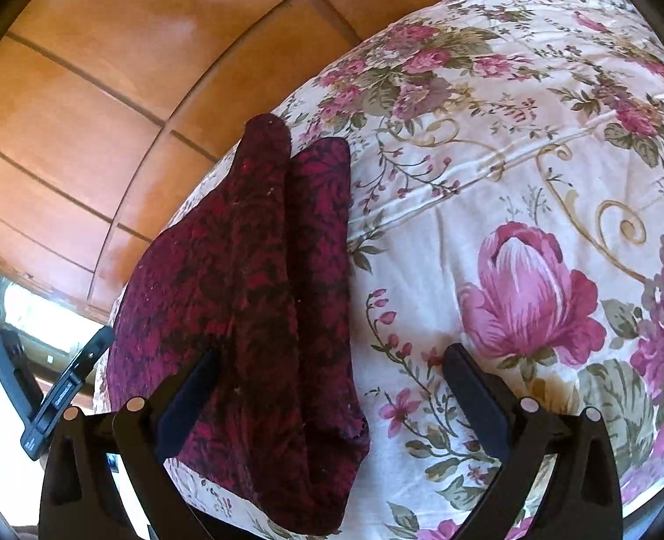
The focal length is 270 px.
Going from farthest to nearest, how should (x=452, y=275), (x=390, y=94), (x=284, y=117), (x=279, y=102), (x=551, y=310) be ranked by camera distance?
(x=279, y=102) > (x=284, y=117) > (x=390, y=94) > (x=452, y=275) > (x=551, y=310)

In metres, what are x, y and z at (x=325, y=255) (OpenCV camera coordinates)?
(-0.003, -0.007, 0.137)

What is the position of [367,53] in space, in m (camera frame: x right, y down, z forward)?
(0.049, -0.294, 0.277)

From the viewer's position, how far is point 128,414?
5.7 cm

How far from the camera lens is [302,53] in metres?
0.371

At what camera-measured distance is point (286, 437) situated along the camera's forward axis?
0.286 ft

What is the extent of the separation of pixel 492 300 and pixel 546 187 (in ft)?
0.216

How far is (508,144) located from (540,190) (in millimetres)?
39

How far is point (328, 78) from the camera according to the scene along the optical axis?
303 mm

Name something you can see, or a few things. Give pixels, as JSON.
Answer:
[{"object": "garment", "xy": [260, 287]}]

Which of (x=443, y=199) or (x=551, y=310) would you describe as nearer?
(x=551, y=310)

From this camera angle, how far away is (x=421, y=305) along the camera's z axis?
119 mm

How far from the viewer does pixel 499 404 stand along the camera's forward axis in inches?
2.54

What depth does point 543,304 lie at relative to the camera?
0.271 feet

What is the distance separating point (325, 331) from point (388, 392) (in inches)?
1.59

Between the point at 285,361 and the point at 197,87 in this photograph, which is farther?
the point at 197,87

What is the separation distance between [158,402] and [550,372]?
14.1cm

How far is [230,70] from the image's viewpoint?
14.75 inches
